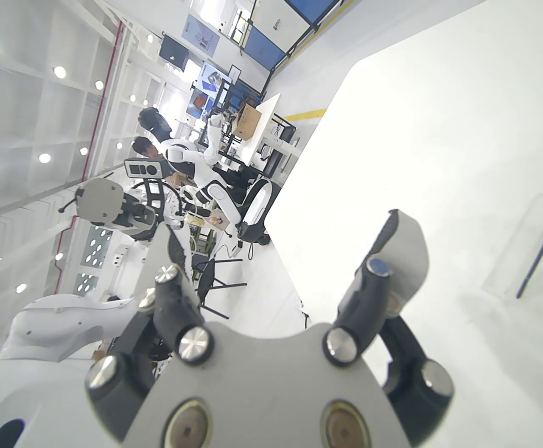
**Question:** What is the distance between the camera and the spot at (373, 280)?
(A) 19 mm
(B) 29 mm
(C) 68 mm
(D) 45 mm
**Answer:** C

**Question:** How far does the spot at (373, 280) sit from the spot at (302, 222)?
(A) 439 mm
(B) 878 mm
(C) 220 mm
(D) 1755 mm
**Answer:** A

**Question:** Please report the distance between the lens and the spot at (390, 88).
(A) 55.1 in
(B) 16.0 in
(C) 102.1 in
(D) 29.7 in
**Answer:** B

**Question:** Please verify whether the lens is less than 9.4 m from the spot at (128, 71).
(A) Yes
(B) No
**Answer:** A

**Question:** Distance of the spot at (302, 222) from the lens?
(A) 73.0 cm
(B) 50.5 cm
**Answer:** B

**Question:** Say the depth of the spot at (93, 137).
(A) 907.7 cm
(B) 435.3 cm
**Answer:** B

